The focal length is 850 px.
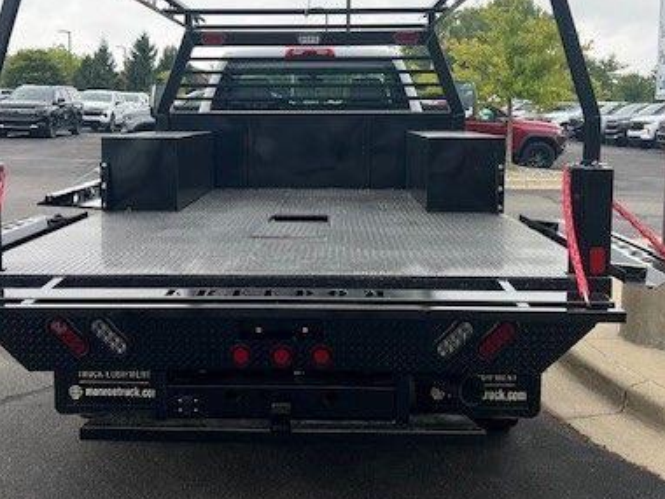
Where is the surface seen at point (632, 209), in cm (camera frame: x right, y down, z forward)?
(474, -65, 1357)

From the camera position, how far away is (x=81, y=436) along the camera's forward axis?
3.45 m

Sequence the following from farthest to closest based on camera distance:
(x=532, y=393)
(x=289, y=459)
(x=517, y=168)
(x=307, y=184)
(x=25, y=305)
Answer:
(x=517, y=168), (x=307, y=184), (x=289, y=459), (x=532, y=393), (x=25, y=305)

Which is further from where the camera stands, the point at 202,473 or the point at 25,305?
the point at 202,473

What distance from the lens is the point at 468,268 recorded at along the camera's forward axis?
10.3ft

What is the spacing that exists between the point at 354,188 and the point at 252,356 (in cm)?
287

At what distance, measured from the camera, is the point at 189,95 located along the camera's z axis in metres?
6.30

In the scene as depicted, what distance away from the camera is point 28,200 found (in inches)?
530

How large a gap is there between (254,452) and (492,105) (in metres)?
17.2

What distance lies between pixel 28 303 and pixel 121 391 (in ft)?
1.85

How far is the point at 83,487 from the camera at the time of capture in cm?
367

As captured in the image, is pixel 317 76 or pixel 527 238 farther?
pixel 317 76

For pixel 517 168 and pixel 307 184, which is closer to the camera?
pixel 307 184

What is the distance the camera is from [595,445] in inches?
166

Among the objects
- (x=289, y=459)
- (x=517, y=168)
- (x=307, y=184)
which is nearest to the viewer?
(x=289, y=459)

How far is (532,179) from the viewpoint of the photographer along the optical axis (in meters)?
17.6

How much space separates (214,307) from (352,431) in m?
0.86

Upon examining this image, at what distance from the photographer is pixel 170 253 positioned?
3.41m

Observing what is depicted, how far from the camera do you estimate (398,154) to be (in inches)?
226

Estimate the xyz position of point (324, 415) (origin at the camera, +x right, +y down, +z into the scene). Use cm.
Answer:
(-3, 61, 319)

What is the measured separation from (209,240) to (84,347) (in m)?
0.82

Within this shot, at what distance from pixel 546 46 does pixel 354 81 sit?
13502mm

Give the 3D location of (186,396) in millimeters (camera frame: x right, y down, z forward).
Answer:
(-545, 545, 3197)
